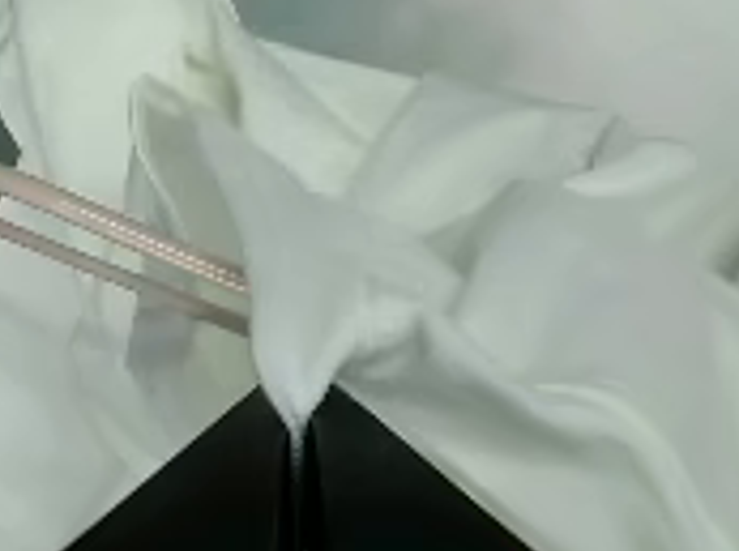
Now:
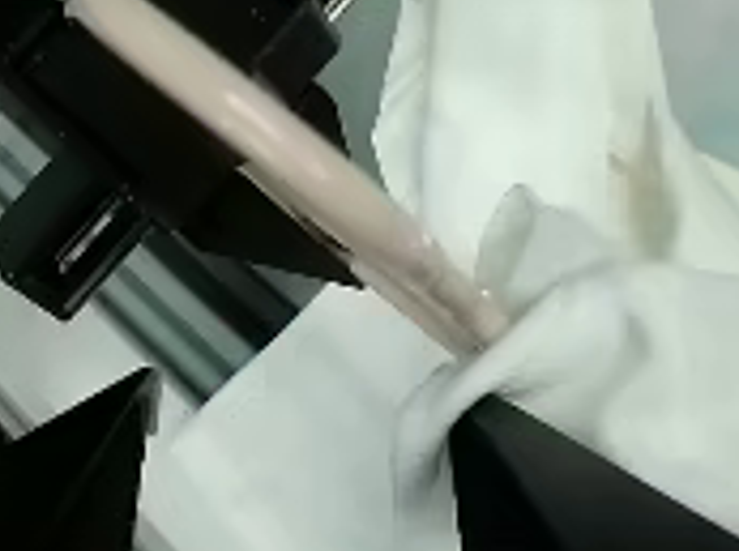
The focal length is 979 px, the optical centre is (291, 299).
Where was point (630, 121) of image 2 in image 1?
[198, 26]
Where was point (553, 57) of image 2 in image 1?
out of view
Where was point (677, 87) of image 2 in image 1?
out of view
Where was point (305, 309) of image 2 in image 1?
out of view
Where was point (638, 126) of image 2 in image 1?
[207, 28]
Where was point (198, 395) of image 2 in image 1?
out of view
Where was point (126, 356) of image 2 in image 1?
out of view
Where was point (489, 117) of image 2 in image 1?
[76, 45]
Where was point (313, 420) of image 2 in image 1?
out of view
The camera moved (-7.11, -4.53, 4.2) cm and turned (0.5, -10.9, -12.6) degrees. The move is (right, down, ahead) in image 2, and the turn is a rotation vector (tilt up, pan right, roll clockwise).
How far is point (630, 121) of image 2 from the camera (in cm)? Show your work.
Same point in image 1: (198, 26)
Lens distortion: small
Corrected for the turn = (198, 26) rotated by (-0.5, 10.9, 12.6) degrees = (445, 40)
Disparity in x = 445 - 630 = -185 px
Pixels from centre = 445 - 291 = 154 px
Depth = (focal length * move right - pixels from centre * move ahead) / disparity = (979 * (-7.11) - 154 * 4.2) / (-185) = (-6960.69 - 646.8) / (-185) = -7607.49 / (-185) = 41.1 cm
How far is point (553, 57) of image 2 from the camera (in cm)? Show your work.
Same point in image 1: out of view, so can't triangulate
Depth ~ 41.6 cm
